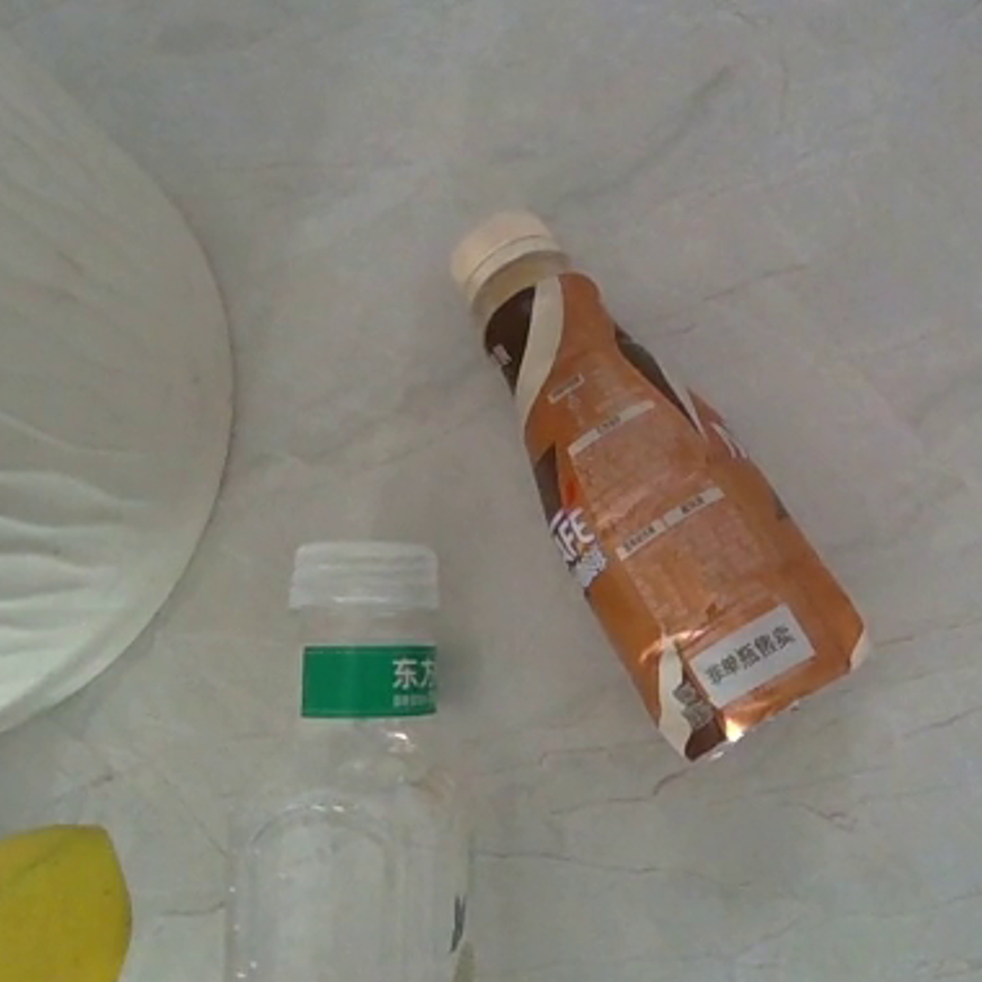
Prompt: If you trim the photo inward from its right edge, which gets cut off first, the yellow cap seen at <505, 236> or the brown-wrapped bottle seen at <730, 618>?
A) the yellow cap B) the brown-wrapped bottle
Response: B

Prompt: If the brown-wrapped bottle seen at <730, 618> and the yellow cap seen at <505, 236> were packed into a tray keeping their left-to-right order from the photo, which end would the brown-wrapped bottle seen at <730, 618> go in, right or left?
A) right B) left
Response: A

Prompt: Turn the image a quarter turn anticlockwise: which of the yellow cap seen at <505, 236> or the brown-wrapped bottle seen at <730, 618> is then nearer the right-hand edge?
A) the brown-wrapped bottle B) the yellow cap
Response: A

